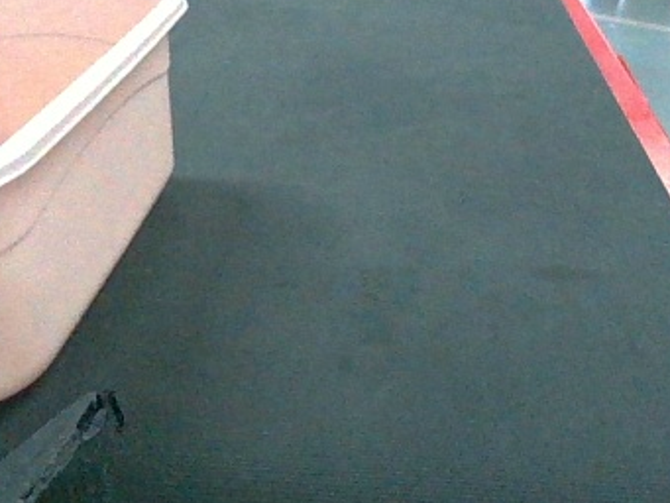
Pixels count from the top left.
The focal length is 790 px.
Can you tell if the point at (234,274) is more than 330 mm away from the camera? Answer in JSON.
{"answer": true}
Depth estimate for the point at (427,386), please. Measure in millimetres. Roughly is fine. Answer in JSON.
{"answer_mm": 426}
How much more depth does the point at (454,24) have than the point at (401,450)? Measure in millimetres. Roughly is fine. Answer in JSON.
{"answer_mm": 600}
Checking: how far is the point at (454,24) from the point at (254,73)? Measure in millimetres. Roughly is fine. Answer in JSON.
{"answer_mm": 299}
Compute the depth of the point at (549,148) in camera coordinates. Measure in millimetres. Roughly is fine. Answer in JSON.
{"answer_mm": 678}
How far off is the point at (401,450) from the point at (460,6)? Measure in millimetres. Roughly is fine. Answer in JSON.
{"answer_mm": 811}
